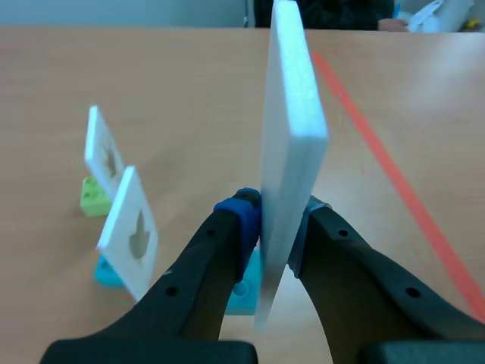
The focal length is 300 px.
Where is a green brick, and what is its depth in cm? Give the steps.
Position in the image: (95, 202)
Edges: (82, 185), (103, 215)
Apparent size = √((103 - 82)² + (215 - 185)²) = 37 px
Physical size ≈ 3.3 cm
Depth = focal length · physical size / apparent size = 300 · 3.3 / 37 = 26.8 cm
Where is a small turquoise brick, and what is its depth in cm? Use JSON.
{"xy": [104, 274], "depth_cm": 23.0}
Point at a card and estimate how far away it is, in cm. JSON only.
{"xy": [129, 239], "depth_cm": 19.4}
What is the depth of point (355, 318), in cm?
7.7
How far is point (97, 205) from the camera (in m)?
0.268
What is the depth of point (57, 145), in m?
0.328
